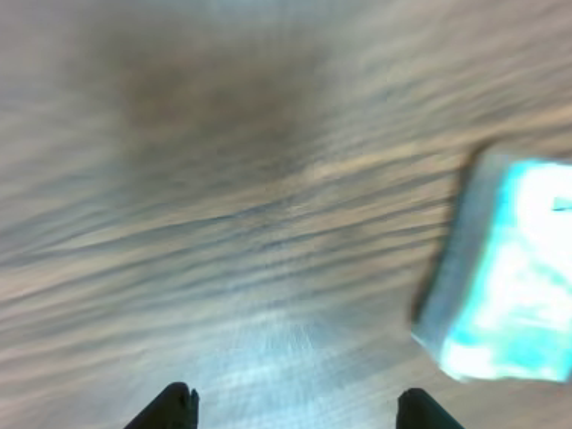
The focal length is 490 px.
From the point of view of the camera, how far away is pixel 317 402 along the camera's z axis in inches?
7.52

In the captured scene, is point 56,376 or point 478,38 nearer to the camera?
point 478,38

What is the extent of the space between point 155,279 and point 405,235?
0.287ft

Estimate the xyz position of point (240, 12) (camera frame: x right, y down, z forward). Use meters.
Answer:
(-0.013, -0.058, 0.143)

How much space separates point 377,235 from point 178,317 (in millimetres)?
75

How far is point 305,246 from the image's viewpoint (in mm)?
169

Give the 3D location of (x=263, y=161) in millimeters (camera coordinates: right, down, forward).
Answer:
(-7, -17, 158)

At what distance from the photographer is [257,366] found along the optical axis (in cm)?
18.2

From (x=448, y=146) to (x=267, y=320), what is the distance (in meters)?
0.09

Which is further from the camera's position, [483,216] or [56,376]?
[56,376]

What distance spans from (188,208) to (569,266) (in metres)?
0.12

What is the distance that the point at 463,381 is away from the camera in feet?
0.65

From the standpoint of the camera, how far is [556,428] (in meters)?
0.21

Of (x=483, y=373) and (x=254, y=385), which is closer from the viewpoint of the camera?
(x=483, y=373)

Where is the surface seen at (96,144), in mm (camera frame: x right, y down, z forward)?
(-56, -21, 150)

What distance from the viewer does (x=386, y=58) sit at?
152 mm

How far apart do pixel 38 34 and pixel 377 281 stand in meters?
0.13

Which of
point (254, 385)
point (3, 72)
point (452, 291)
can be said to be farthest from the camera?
point (254, 385)

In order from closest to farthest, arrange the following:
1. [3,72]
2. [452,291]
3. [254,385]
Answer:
[3,72], [452,291], [254,385]

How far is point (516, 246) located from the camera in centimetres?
14.5

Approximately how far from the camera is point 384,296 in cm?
17.9

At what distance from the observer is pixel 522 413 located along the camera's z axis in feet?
0.68

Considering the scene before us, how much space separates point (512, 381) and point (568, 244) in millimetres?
83
